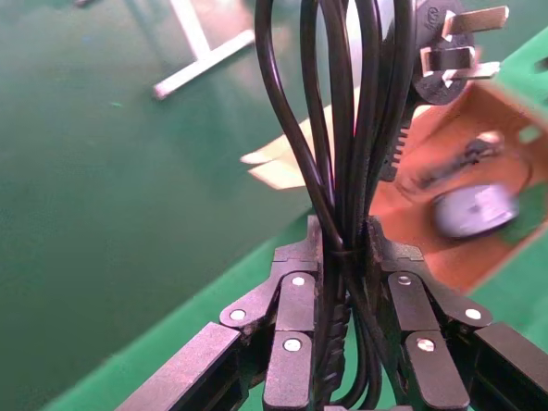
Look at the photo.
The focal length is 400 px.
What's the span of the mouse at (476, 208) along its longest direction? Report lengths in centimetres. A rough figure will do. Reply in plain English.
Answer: 9 cm end to end.
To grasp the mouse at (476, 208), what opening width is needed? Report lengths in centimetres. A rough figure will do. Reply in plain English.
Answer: About 6 cm across.
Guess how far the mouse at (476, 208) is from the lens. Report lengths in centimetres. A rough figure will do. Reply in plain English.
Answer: It's roughly 45 cm from the lens.
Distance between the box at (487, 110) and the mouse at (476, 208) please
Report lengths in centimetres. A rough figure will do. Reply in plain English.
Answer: It's about 15 cm.
